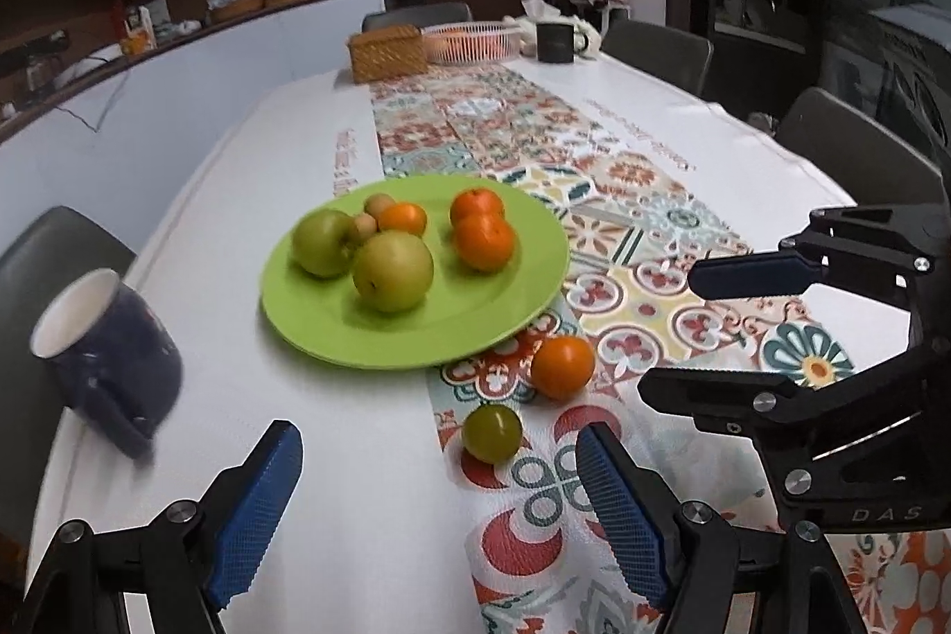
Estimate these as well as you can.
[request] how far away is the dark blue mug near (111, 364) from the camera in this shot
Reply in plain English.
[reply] Looking through the camera, the dark blue mug near (111, 364) is about 18.9 centimeters away.
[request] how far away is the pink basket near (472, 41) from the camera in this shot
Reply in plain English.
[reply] Looking through the camera, the pink basket near (472, 41) is about 79.7 centimeters away.
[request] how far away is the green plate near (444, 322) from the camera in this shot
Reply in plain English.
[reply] Looking through the camera, the green plate near (444, 322) is about 25.4 centimeters away.
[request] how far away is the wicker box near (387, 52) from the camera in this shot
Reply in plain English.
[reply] Looking through the camera, the wicker box near (387, 52) is about 75.7 centimeters away.
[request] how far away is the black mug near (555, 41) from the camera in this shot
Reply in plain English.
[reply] Looking through the camera, the black mug near (555, 41) is about 76.6 centimeters away.
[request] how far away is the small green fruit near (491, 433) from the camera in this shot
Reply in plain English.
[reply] Looking through the camera, the small green fruit near (491, 433) is about 18.4 centimeters away.
